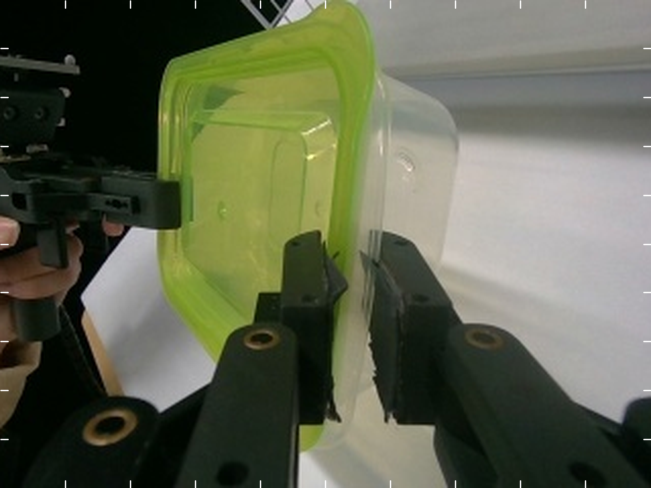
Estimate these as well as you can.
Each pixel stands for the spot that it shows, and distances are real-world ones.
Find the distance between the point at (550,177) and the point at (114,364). 351 mm.
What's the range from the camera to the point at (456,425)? 68 mm.
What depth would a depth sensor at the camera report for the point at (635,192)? 173 mm.
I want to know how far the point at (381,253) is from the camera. 98 mm.
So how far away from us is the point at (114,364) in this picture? 367 mm.
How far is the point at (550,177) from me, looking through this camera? 200 mm.
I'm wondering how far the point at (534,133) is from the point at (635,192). 57 mm.
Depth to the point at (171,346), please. 326 mm.
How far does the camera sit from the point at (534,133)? 216 mm.
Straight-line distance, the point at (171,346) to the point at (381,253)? 272 mm.
